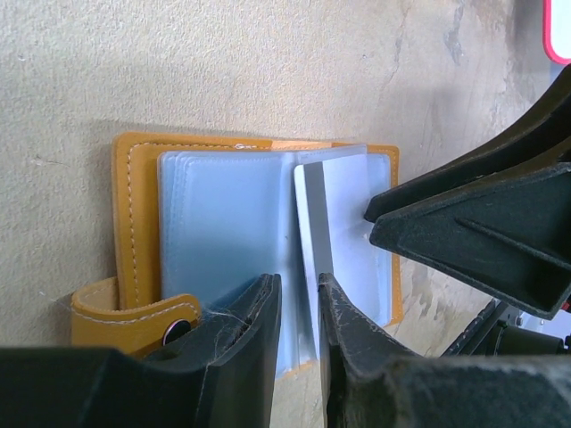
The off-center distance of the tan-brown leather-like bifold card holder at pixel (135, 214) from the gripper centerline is 4.2 cm left.
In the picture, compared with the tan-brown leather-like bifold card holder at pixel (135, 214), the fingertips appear lower.
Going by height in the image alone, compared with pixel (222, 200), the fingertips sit lower.
